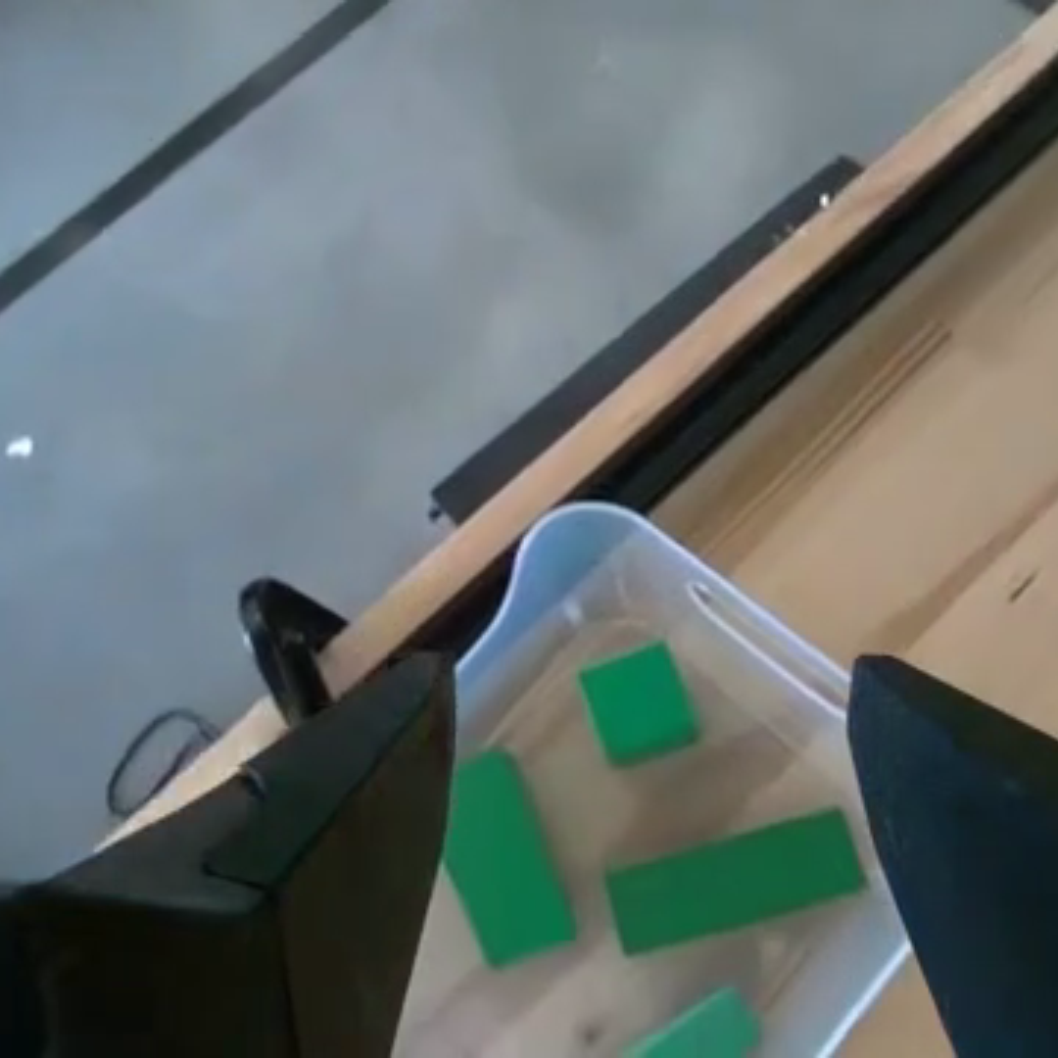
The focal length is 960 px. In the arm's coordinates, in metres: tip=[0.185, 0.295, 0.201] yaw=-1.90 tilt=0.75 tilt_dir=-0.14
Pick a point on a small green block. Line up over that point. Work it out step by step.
Small green block: pixel (645, 721)
Spot straight below the gripper: (733, 839)
Error right in the image ≈ -0.024 m
Error up in the image ≈ 0.034 m
Image right, in the arm's axes = (cos(yaw), sin(yaw)) = (cos(-1.90), sin(-1.90)) = (-0.323, -0.946)
Image up, in the arm's axes = (-sin(yaw), cos(yaw)) = (0.946, -0.323)
Move = error right × image right + error up × image up = -0.024 × (-0.323, -0.946) + 0.034 × (0.946, -0.323) = (0.040, 0.012) m
New position = tip + move = (0.185, 0.295) + (0.040, 0.012) = (0.225, 0.307) m
Distance to move = √(0.040² + 0.012²) = 0.042 m
Lined up before the move (within 0.02 m)? 0.042 ≥ 0.02, so no
